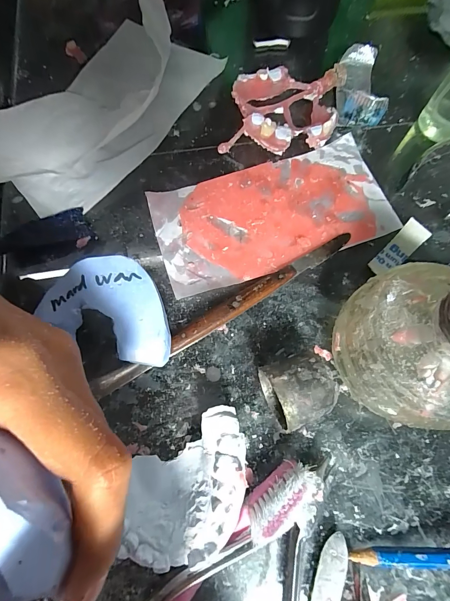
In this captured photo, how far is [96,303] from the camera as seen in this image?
155 mm

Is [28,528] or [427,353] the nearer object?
[28,528]

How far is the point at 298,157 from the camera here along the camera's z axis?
0.214 meters

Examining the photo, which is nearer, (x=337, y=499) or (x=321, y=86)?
(x=337, y=499)

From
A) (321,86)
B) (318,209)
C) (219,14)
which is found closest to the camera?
(318,209)

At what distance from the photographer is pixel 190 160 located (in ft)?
0.712

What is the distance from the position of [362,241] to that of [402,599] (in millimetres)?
179

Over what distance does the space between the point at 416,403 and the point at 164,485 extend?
0.119 m

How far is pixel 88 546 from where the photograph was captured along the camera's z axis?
0.081 m

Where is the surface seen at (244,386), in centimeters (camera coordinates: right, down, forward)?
(1.1, 4.7, 16.9)

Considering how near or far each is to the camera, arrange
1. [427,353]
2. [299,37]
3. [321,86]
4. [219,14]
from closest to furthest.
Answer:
1. [427,353]
2. [321,86]
3. [299,37]
4. [219,14]

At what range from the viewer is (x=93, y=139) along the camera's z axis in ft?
0.668

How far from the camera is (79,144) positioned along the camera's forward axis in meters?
0.203

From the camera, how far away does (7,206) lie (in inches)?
8.04

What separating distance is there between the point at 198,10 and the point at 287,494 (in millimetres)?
382

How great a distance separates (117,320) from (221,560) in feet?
0.381

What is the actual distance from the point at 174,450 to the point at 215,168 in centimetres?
17.6

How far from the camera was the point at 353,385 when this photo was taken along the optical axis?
0.491ft

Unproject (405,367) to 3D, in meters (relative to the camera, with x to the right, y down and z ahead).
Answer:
(0.074, 0.027, 0.127)

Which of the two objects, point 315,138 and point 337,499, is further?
point 315,138

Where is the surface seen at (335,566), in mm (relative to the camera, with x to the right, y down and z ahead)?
(50, 121, 139)

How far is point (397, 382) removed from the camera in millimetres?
128

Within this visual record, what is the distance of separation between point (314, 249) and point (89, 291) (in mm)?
130
